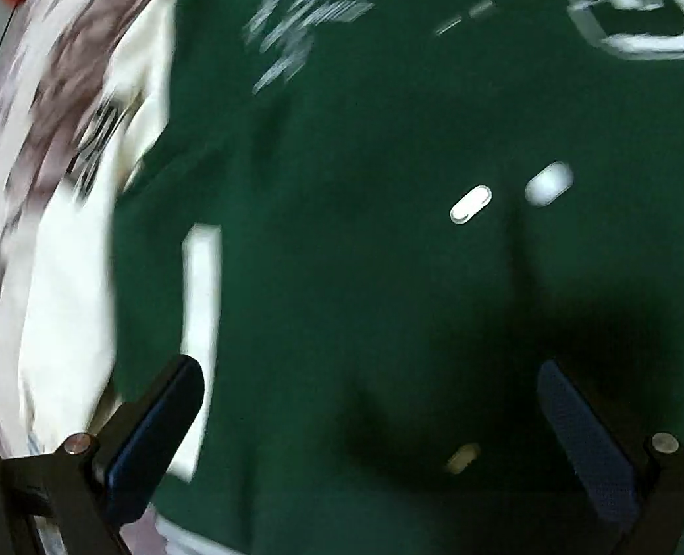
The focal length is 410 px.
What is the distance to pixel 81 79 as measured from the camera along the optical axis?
0.354 metres

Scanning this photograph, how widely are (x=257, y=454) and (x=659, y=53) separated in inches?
11.95

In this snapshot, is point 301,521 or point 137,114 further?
point 137,114

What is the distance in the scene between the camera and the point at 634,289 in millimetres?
141

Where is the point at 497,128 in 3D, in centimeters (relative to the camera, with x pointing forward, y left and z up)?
(16.6, -7.1, 6.8)

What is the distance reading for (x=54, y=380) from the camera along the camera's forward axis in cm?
28.5

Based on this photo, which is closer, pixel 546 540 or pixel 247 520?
pixel 546 540

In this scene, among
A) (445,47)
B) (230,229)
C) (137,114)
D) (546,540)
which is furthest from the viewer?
(137,114)

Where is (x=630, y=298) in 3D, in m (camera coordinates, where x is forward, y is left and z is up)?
(0.141, -0.124, -0.012)

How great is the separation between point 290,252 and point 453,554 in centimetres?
17.7

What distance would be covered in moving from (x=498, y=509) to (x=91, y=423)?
313 mm

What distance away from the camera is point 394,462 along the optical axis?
17.7 centimetres

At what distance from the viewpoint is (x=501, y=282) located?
16.6 centimetres

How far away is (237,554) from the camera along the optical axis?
209 mm

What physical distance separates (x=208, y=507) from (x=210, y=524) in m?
0.013

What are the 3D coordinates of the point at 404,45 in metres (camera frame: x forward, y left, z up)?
(0.181, -0.031, 0.120)

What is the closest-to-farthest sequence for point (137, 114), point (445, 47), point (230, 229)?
point (445, 47) < point (230, 229) < point (137, 114)

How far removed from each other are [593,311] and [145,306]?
25.5 centimetres

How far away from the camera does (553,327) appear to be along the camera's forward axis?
0.156 metres

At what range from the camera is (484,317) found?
168 mm

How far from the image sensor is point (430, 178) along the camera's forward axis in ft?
0.581

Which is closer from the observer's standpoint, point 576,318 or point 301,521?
point 576,318

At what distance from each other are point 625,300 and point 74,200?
0.396m
